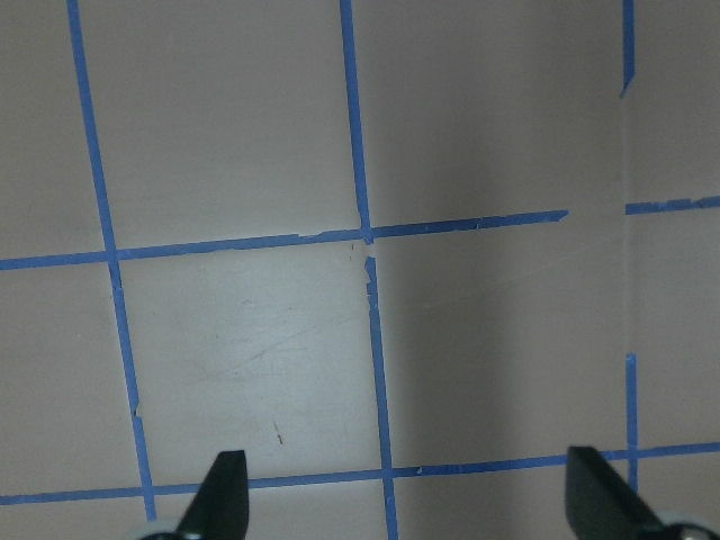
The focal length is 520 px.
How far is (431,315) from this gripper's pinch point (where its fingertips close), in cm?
33.5

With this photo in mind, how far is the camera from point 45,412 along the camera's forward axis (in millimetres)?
510

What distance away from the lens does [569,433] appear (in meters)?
0.505

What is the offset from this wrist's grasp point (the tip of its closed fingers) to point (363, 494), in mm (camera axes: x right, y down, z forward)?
(-12, 164, 358)

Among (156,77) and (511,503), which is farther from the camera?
(511,503)

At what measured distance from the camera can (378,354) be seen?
49.7cm

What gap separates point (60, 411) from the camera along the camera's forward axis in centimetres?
51.0

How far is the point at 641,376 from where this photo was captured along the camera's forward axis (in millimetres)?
496

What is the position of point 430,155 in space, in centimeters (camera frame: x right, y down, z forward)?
(6.0, -10.4, 46.8)

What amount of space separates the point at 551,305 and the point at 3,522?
58.8 cm

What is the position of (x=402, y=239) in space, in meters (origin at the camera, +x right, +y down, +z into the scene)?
(0.036, -0.030, 0.480)

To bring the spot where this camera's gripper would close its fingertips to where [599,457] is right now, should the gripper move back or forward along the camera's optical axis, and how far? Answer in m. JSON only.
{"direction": "back", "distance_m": 0.025}

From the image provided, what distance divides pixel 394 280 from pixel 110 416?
0.307m

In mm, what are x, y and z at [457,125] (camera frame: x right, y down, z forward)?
(84, -131, 464)

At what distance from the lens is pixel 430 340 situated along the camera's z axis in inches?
19.45

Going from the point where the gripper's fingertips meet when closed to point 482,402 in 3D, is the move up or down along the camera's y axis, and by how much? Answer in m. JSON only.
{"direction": "down", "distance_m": 0.068}

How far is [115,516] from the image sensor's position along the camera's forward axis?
526 millimetres

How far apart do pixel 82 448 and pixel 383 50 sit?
1.560ft

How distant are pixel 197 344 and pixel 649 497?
0.468 metres

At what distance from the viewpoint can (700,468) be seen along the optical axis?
50.9 cm

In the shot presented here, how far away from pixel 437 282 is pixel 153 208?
0.270 meters

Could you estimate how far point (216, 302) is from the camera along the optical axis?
49.1 cm

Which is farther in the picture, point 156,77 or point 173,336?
point 173,336

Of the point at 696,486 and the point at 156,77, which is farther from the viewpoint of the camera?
the point at 696,486

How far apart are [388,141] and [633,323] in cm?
28.4
